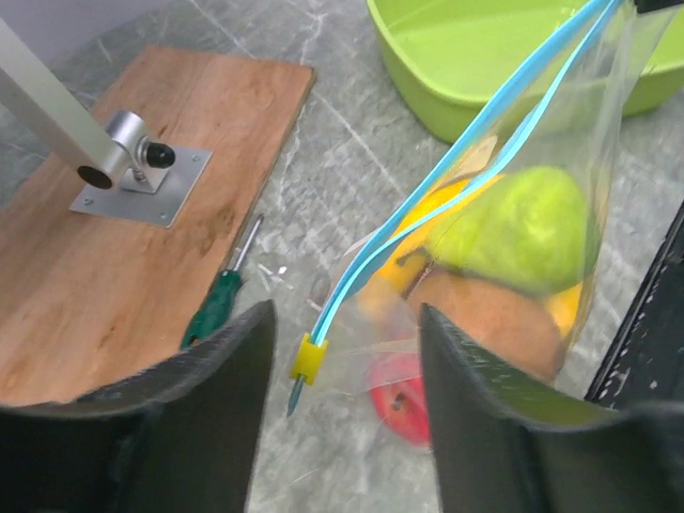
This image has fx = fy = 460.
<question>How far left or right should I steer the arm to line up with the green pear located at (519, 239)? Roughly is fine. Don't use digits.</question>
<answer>eight centimetres right</answer>
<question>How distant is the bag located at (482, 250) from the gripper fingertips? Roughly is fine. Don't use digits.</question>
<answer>twelve centimetres</answer>
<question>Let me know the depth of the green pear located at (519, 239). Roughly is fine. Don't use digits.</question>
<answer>twenty-three centimetres</answer>
